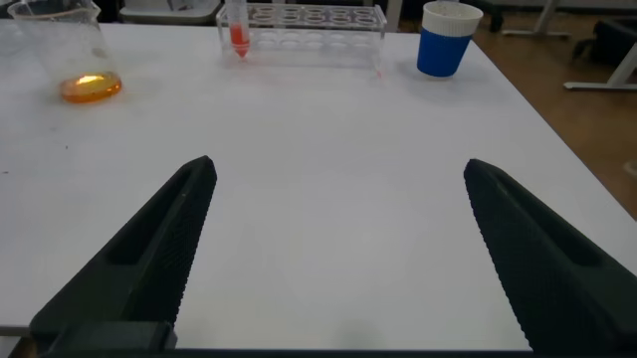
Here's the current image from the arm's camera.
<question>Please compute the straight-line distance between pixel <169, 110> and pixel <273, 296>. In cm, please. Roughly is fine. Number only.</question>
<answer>29</answer>
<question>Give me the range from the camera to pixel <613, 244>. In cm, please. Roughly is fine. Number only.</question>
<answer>27</answer>
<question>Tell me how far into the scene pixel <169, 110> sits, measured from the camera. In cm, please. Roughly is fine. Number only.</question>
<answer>41</answer>
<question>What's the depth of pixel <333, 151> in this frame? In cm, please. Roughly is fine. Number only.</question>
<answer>36</answer>
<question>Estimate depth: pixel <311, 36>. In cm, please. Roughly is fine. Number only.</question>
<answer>51</answer>
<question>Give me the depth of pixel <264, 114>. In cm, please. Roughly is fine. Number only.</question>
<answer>41</answer>
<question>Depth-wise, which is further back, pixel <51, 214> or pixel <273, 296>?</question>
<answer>pixel <51, 214></answer>
